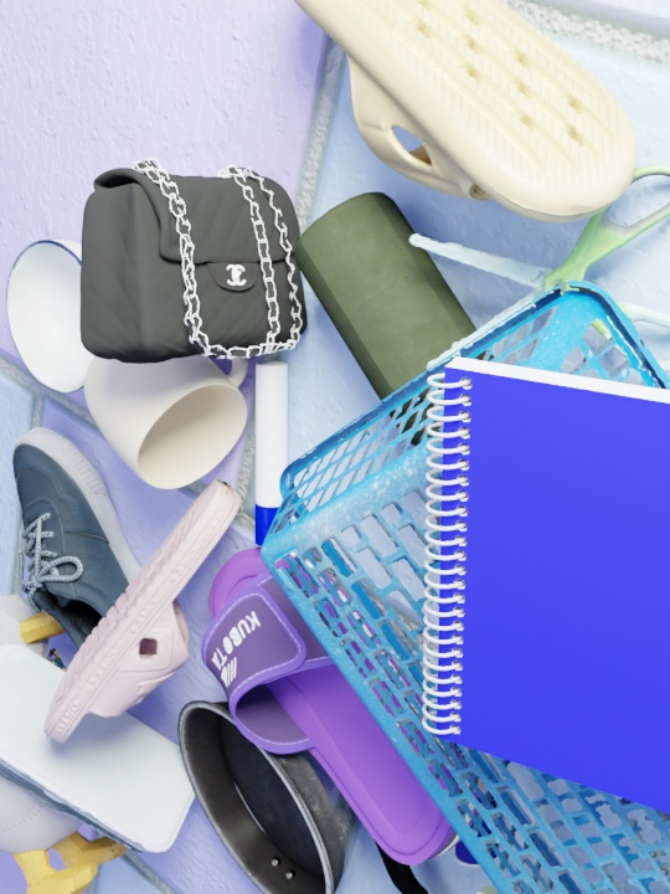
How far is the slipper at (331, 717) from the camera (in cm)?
77.9
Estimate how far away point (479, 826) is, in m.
0.748
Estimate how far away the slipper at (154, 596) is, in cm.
86.1
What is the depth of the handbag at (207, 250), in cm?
72.9
